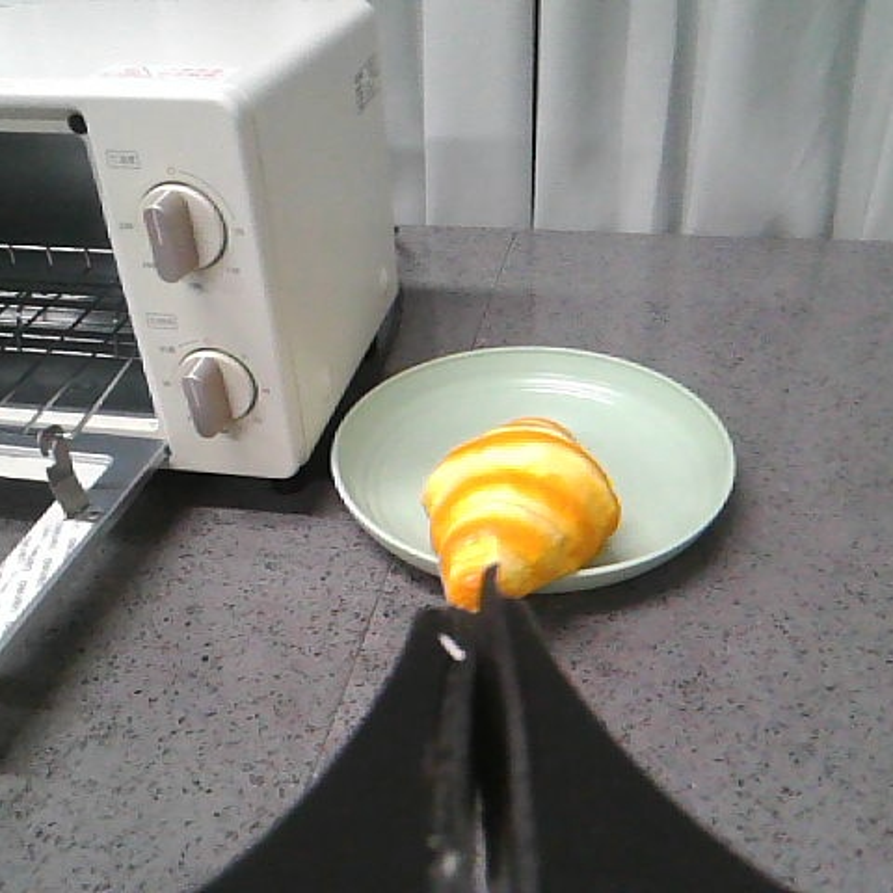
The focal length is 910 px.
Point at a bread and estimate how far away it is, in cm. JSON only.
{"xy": [521, 501], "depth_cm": 35.6}
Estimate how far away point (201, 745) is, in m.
0.341
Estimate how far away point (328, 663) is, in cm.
37.3
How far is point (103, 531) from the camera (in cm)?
38.8
